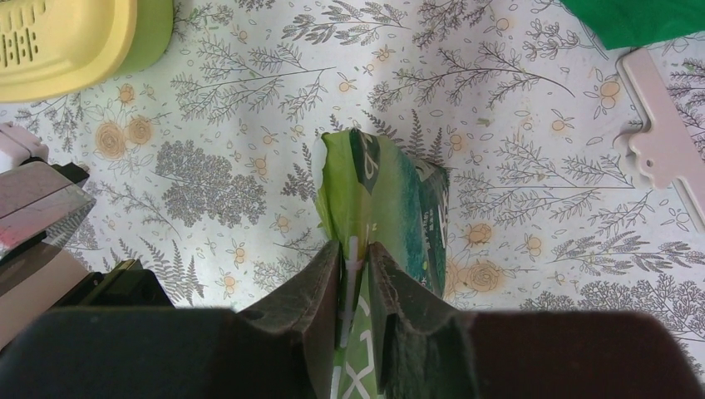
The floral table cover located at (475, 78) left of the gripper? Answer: No.
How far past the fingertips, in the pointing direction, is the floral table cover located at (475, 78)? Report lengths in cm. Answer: 18.0 centimetres.
